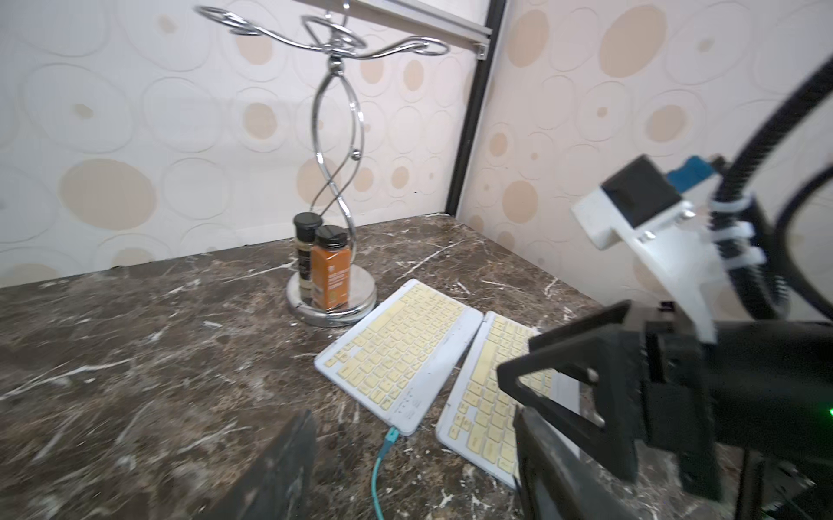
the keyboard located at (391, 362) offset from the gripper tips along pointing direction: 0.225 m.
hand lateral shift for the keyboard located at (391, 362): Left: 0.028 m.
